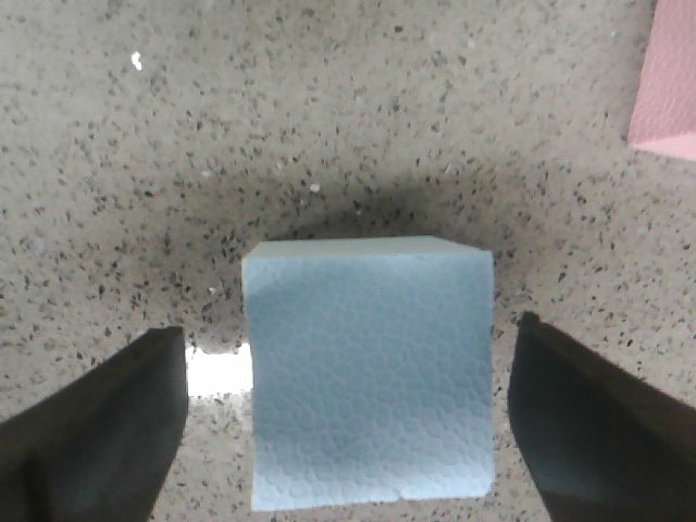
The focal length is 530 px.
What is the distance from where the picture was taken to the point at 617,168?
0.631 ft

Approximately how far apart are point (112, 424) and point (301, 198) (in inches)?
4.51

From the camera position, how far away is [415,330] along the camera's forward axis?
12.6 centimetres

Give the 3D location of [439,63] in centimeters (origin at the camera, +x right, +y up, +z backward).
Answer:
(3.2, 6.0, -18.6)

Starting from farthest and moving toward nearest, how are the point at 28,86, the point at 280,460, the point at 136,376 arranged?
the point at 28,86 → the point at 280,460 → the point at 136,376

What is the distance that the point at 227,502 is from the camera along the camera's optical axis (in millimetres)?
186

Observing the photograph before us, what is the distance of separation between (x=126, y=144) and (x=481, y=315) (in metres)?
0.127

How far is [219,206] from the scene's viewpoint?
18.1cm

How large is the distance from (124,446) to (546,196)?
0.158 meters

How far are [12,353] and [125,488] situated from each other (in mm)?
124

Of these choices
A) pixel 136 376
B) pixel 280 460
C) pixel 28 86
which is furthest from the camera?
pixel 28 86

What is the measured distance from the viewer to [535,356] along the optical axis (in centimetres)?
9.8

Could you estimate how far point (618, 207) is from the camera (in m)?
0.193

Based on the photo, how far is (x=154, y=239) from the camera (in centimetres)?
18.0

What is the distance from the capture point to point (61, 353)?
179 millimetres

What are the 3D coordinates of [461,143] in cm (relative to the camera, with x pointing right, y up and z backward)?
(4.0, 3.3, -18.7)

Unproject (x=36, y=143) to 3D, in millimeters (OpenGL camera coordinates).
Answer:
(-102, 31, -176)

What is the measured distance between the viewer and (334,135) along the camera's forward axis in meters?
0.184

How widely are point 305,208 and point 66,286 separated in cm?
8.3

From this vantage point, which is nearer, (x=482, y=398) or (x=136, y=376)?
(x=136, y=376)

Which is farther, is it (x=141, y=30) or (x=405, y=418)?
(x=141, y=30)

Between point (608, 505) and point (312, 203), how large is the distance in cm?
12.8

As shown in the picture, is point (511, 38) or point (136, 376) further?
point (511, 38)
